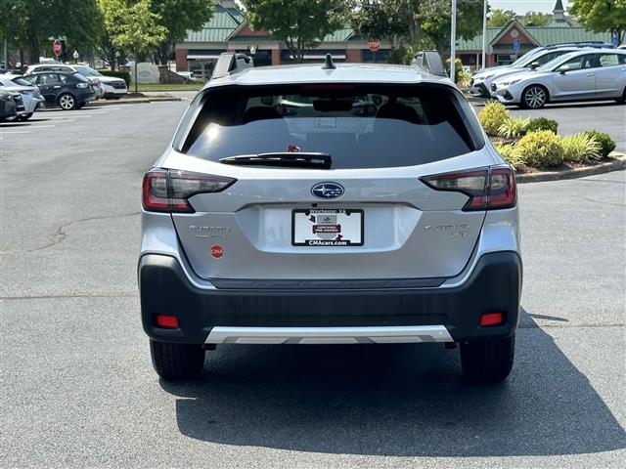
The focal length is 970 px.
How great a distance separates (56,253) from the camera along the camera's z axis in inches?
372

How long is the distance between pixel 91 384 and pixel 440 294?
2.16m

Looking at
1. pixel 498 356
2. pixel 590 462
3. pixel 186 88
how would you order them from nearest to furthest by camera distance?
1. pixel 590 462
2. pixel 498 356
3. pixel 186 88

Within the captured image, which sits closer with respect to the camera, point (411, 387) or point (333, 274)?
point (333, 274)

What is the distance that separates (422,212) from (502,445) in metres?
1.15

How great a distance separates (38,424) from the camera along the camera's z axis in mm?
4832

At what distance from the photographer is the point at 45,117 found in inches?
1326

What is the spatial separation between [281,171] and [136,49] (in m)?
51.3

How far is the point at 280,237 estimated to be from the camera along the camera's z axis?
4543 mm

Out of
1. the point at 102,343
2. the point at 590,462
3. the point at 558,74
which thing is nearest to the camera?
the point at 590,462

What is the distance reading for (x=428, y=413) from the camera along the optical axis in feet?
16.2

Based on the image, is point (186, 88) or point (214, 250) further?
point (186, 88)

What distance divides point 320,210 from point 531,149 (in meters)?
11.1

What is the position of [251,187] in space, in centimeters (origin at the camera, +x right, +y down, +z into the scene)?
(-29, -22, 452)

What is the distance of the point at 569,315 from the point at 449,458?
2941 millimetres

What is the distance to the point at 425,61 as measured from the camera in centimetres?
559

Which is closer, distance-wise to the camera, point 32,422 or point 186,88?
point 32,422

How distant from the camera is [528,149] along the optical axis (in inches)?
590

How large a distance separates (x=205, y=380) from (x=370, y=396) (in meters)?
0.97

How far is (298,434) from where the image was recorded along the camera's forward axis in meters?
4.66

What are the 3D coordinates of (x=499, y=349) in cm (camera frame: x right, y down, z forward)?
(99, 61, 515)

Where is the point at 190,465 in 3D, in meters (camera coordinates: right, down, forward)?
(-0.54, 1.03, 4.29)

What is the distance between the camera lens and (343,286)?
451cm
